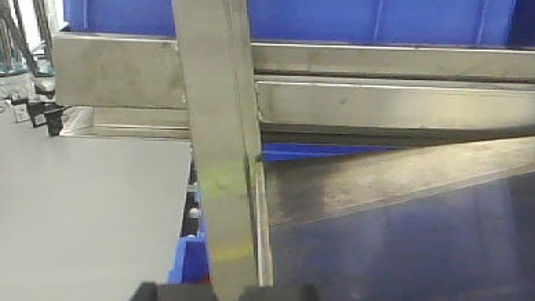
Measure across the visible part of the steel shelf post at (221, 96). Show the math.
Real size ≈ 6.2 cm
Edge pixels: (186, 102), (254, 92)
Apparent size = sqrt((254 - 186)^2 + (102 - 92)^2) = 69 px
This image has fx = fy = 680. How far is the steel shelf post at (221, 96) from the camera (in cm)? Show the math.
Depth = focal length * real size / apparent size = 680 * 6.2 / 69 = 61.1 cm
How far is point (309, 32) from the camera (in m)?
0.665
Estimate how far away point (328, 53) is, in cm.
64.0
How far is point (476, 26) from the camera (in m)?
0.666
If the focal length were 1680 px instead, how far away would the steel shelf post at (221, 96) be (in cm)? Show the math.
Depth = focal length * real size / apparent size = 1680 * 6.2 / 69 = 151.0 cm
